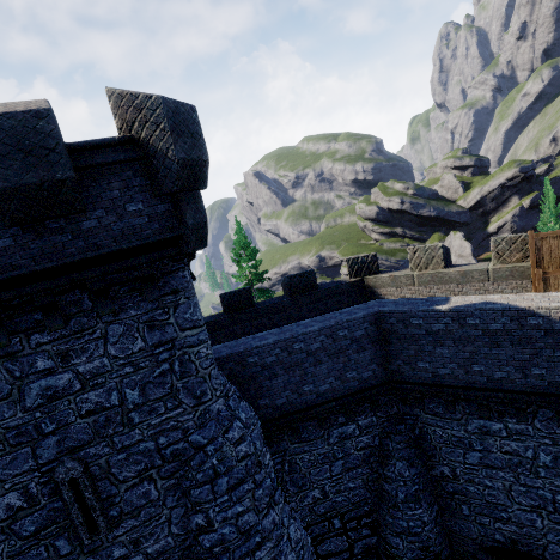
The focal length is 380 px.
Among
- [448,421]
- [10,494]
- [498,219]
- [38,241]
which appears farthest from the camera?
[498,219]

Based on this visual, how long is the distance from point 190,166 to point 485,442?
1232 centimetres

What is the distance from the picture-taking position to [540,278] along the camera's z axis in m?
12.7

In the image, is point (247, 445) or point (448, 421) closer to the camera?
point (247, 445)

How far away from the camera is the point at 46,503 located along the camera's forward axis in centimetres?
806

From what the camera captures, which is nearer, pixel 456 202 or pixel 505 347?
pixel 505 347

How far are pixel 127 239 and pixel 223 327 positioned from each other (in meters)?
8.34

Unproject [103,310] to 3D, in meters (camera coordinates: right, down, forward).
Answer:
(-3.77, 0.66, 8.11)

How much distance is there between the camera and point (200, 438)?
9370 mm

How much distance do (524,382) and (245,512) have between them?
8.49m

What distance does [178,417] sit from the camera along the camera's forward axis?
9.22m

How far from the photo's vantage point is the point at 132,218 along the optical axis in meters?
7.94

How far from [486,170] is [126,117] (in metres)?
79.6

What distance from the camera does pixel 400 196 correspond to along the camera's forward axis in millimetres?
65844

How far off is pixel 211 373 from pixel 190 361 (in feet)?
2.14

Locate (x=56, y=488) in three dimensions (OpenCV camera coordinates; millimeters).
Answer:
(-4855, 4543, 8116)

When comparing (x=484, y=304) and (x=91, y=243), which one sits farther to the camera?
(x=484, y=304)

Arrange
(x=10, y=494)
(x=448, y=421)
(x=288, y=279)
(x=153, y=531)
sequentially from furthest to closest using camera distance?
(x=288, y=279), (x=448, y=421), (x=153, y=531), (x=10, y=494)

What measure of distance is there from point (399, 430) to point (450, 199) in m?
65.0

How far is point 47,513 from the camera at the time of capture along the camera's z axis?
808 cm

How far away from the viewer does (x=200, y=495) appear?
942 cm

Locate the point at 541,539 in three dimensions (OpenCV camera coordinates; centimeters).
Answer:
(857, 852, 1239)

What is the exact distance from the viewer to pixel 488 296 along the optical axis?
11.5m
